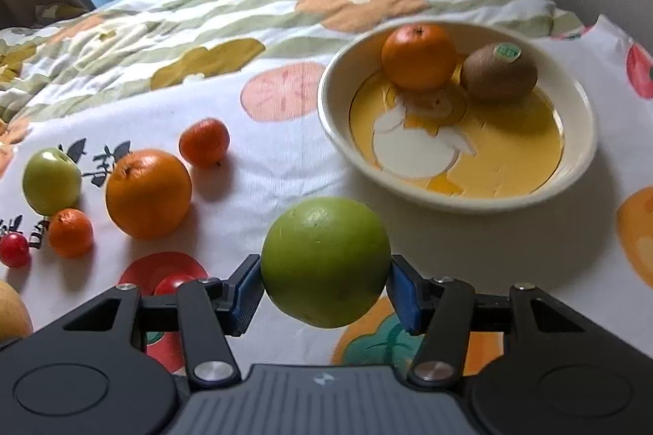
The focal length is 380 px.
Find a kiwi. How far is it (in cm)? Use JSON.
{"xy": [497, 75], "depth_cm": 24.3}
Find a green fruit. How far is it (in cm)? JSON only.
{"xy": [327, 251], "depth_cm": 11.6}
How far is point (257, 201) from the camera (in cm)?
24.5
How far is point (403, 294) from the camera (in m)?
0.11
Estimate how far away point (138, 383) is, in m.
0.05
